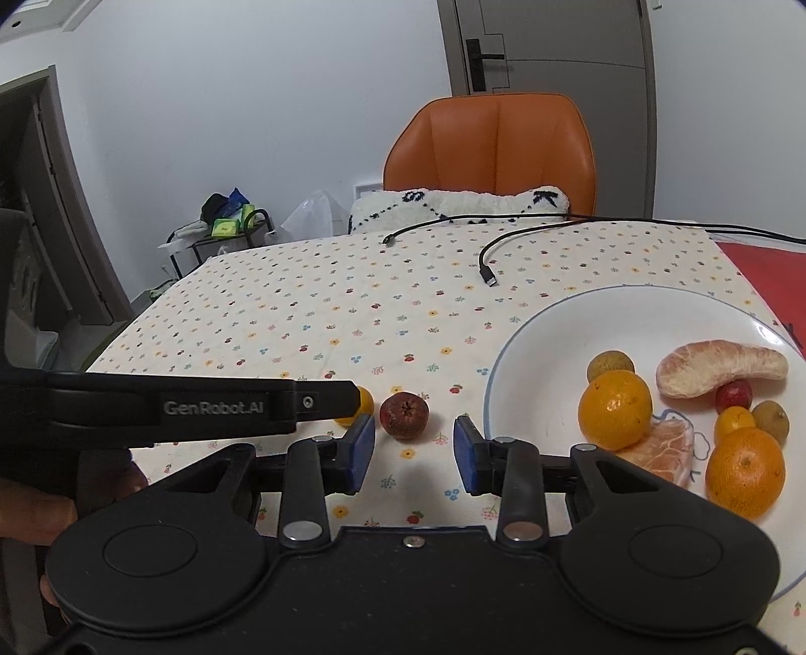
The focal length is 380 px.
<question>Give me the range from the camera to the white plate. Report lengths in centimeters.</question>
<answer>The depth is 20.5 centimetres.</answer>
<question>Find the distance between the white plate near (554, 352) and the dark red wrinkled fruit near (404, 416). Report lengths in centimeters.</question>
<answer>Looks like 9.2 centimetres.</answer>
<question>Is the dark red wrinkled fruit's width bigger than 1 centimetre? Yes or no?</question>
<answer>yes</answer>
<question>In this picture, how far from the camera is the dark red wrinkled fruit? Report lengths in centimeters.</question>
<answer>I'd say 19.6 centimetres.</answer>
